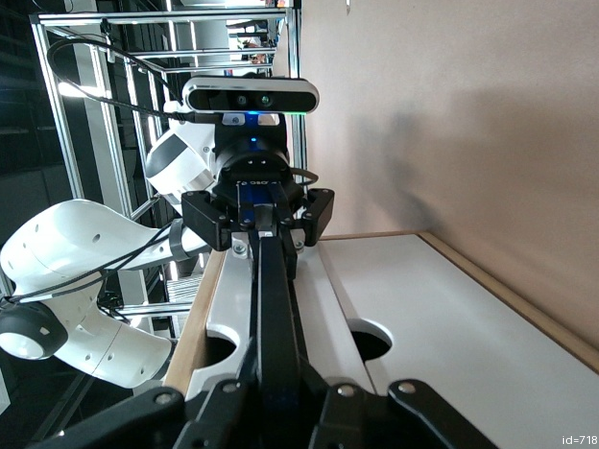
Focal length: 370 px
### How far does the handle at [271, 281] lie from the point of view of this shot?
around 6.7 inches

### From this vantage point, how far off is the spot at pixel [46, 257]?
around 17.8 inches

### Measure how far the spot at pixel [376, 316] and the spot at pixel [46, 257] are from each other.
around 16.8 inches

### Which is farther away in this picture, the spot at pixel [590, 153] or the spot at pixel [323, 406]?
the spot at pixel [590, 153]

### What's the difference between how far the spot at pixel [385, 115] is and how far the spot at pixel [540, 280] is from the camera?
around 9.7 inches

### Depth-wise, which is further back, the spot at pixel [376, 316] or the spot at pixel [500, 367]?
the spot at pixel [376, 316]

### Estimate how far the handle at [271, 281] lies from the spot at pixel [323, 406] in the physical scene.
around 2.8 inches

